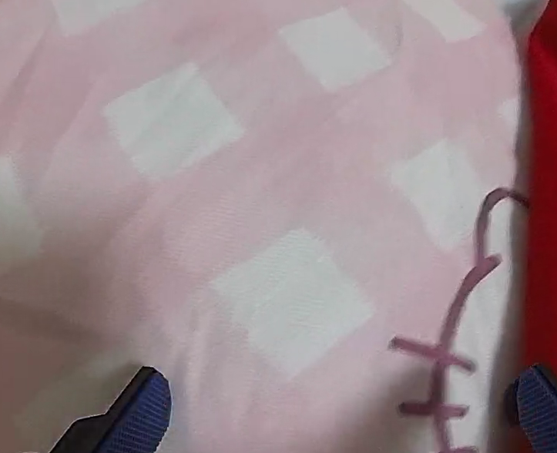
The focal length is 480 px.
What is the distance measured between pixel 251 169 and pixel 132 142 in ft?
0.126

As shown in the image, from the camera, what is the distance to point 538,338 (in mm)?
138

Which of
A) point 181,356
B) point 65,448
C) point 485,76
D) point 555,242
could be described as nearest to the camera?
point 65,448

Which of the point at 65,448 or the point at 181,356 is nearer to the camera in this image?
the point at 65,448

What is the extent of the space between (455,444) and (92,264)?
4.64 inches

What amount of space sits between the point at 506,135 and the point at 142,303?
0.502 ft

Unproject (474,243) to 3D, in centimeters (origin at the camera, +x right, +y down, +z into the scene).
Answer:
(6.7, 0.6, 15.3)

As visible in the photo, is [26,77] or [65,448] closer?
[65,448]

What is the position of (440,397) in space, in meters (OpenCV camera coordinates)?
(0.048, 0.052, 0.130)

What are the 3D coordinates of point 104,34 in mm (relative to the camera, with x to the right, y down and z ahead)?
(-64, -69, 152)

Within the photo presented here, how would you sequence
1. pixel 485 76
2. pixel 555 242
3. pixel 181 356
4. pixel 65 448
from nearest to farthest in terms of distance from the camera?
1. pixel 65 448
2. pixel 181 356
3. pixel 555 242
4. pixel 485 76

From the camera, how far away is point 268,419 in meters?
0.119

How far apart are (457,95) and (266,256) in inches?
4.21

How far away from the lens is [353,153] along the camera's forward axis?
0.156 metres

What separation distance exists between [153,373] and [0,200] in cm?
7.0

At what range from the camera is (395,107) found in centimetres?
16.8

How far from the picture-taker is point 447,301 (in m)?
0.142

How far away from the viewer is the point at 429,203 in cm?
15.5

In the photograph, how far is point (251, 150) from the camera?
14.8cm

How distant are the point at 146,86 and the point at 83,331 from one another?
0.080m

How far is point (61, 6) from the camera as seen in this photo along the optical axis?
0.500ft

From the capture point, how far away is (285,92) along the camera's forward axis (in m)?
0.159

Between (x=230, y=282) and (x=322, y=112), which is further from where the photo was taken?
(x=322, y=112)
